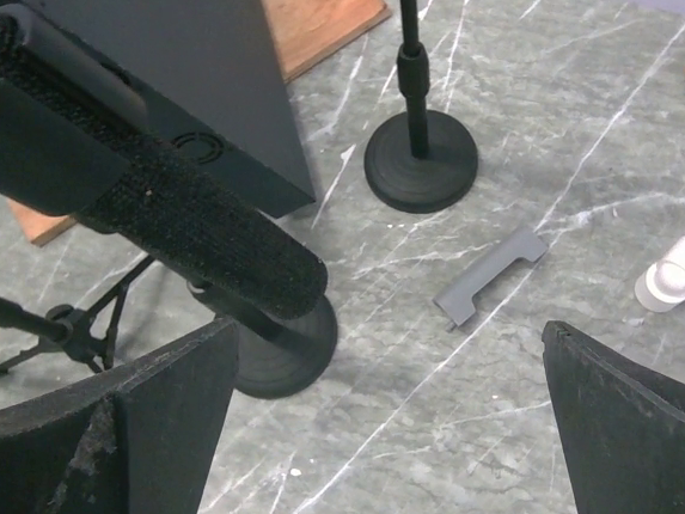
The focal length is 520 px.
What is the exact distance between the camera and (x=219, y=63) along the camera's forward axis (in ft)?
1.37

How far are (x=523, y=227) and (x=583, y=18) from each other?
10.58 inches

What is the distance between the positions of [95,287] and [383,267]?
0.28 meters

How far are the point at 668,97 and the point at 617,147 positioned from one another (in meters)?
0.08

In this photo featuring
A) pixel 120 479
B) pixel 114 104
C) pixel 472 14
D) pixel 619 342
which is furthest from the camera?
pixel 472 14

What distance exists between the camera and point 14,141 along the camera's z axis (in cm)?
16.6

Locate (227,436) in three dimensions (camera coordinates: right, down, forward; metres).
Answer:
(-0.094, 0.150, 0.443)

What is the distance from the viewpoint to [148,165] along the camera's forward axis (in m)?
0.20

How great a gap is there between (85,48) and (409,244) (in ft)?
0.95

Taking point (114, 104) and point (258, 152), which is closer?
point (114, 104)

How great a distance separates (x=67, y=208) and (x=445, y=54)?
0.46 m

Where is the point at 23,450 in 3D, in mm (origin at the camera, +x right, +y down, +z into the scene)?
(-42, 25, 73)

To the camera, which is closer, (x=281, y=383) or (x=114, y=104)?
(x=114, y=104)

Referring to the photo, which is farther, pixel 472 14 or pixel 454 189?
pixel 472 14

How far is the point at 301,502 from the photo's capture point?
16.24 inches

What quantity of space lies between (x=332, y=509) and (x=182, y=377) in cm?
33.6

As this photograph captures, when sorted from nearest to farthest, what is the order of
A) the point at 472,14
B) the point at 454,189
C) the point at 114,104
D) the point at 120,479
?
the point at 120,479, the point at 114,104, the point at 454,189, the point at 472,14

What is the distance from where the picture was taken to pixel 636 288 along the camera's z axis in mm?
415

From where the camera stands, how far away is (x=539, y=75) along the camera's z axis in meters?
0.52

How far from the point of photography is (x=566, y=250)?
17.52 inches

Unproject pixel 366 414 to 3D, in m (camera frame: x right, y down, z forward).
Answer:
(0.021, 0.130, 0.428)

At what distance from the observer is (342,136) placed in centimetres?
53.4

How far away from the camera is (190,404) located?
0.12 metres
